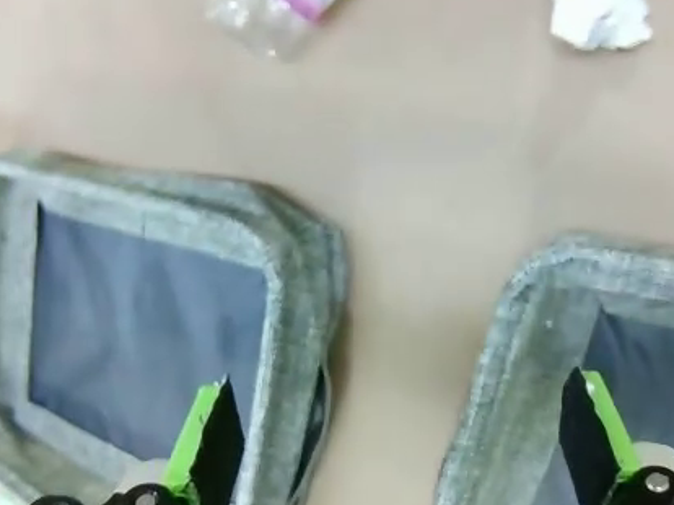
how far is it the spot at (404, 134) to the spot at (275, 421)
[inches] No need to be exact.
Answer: 6 inches
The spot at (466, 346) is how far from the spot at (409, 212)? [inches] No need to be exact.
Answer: 3 inches
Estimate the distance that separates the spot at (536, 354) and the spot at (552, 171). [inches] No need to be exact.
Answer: 3 inches
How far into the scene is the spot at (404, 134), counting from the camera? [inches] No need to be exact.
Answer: 12 inches
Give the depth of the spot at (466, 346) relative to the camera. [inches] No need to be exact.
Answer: 12 inches
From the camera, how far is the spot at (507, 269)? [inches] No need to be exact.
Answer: 11 inches
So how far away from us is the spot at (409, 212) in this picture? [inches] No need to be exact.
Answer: 12 inches
